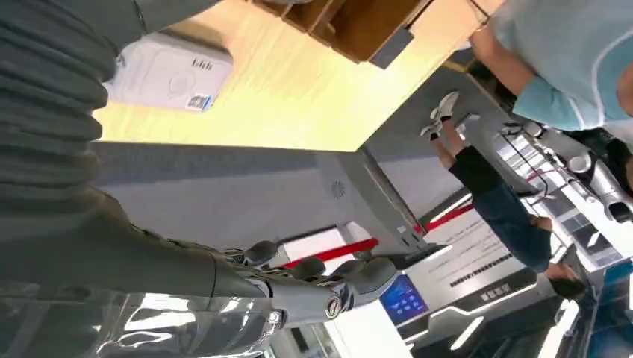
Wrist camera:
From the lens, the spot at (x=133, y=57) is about 31.3 centimeters away.
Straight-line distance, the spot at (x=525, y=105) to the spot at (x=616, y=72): 19.8 centimeters.
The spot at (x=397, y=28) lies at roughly 27.6 centimeters from the camera.
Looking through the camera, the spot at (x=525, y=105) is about 92.7 centimeters away.
